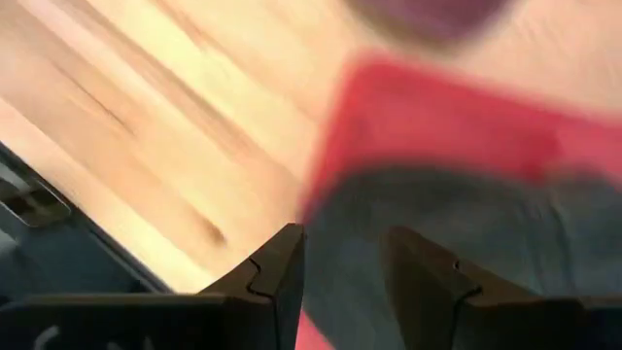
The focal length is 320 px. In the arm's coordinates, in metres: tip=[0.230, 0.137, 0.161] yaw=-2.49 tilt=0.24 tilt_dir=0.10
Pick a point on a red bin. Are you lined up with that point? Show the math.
Red bin: pixel (428, 107)
Spot straight below the gripper: (368, 153)
Gap right in the image ≈ 0.048 m
Gap up in the image ≈ 0.039 m
Image right, in the arm's axes = (cos(yaw), sin(yaw)) = (cos(-2.49), sin(-2.49)) = (-0.795, -0.606)
Image up, in the arm's axes = (-sin(yaw), cos(yaw)) = (0.606, -0.795)
Move = gap right × image right + gap up × image up = 0.048 × (-0.795, -0.606) + 0.039 × (0.606, -0.795) = (-0.015, -0.060) m
Goal = tip + move = (0.230, 0.137) + (-0.015, -0.060) = (0.215, 0.077) m
Length of the move = √((-0.015)² + (-0.060)²) = 0.062 m
Lined up (within 0.02 m)? 0.062 ≥ 0.02, so no
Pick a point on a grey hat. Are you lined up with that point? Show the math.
Grey hat: pixel (466, 243)
Spot straight below the gripper: (368, 153)
Gap right in the image ≈ 0.084 m
Gap up in the image ≈ -0.069 m
Image right, in the arm's axes = (cos(yaw), sin(yaw)) = (cos(-2.49), sin(-2.49)) = (-0.795, -0.606)
Image up, in the arm's axes = (-sin(yaw), cos(yaw)) = (0.606, -0.795)
Move = gap right × image right + gap up × image up = 0.084 × (-0.795, -0.606) + (-0.069) × (0.606, -0.795) = (-0.109, 0.004) m
Goal = tip + move = (0.230, 0.137) + (-0.109, 0.004) = (0.121, 0.141) m
Length of the move = √((-0.109)² + 0.004²) = 0.109 m
Lined up (within 0.02 m)? 0.109 ≥ 0.02, so no
